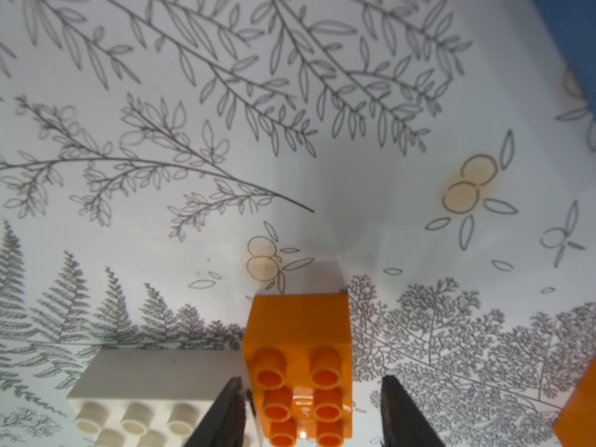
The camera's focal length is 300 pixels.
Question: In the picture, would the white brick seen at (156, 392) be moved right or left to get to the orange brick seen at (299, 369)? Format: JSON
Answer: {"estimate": "right"}

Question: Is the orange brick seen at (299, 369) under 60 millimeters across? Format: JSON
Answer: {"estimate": true}

